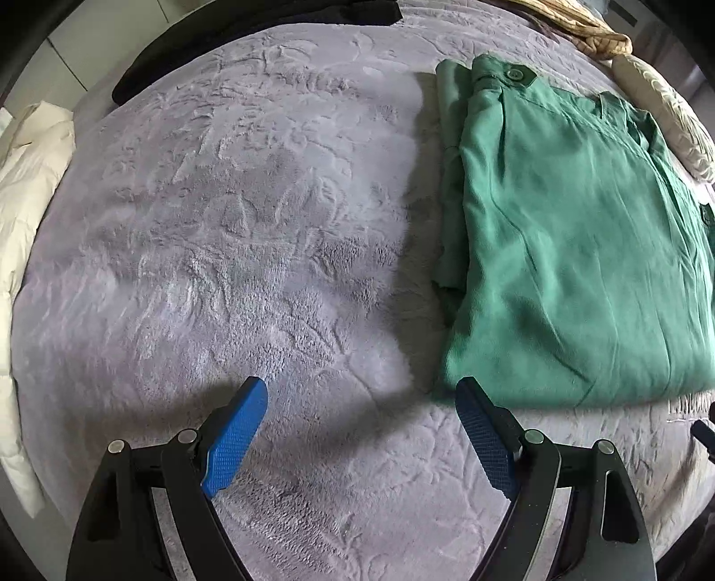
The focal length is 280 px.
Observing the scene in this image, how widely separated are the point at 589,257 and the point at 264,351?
0.832 ft

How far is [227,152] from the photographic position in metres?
0.177

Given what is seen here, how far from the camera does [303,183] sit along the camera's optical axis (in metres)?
0.178

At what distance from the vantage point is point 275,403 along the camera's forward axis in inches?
5.61

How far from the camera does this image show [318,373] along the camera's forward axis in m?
0.150

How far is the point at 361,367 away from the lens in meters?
0.152

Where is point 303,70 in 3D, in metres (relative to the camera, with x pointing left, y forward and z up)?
(0.055, 0.200, 0.235)

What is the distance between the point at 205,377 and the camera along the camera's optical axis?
0.142 m

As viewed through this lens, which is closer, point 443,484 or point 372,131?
point 443,484

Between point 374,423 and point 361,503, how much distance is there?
0.177ft

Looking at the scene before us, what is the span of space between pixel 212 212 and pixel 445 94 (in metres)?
0.232

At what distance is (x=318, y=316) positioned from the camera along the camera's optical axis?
0.515 ft

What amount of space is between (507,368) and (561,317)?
57 mm

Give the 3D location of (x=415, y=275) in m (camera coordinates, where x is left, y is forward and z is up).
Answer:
(-0.036, 0.164, 0.016)

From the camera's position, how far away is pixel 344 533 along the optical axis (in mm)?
125

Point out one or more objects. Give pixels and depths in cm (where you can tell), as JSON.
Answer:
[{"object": "pillow", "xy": [670, 120]}, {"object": "cream quilt", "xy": [27, 214]}, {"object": "beige cloth", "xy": [576, 22]}, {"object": "green garment", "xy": [568, 250], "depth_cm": 16.4}, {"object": "grey plush blanket", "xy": [233, 233], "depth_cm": 16.5}, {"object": "black garment", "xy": [242, 21]}]
